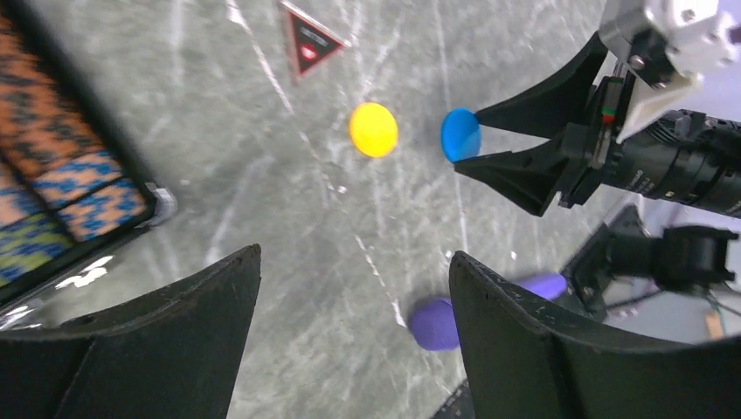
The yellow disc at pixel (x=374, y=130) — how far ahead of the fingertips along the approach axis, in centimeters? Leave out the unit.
20
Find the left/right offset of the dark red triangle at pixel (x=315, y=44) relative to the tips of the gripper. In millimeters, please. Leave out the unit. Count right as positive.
-43
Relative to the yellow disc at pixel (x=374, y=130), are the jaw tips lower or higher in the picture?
lower
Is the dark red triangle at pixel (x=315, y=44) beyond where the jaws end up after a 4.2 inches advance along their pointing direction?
yes
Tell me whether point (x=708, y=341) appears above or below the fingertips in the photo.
below
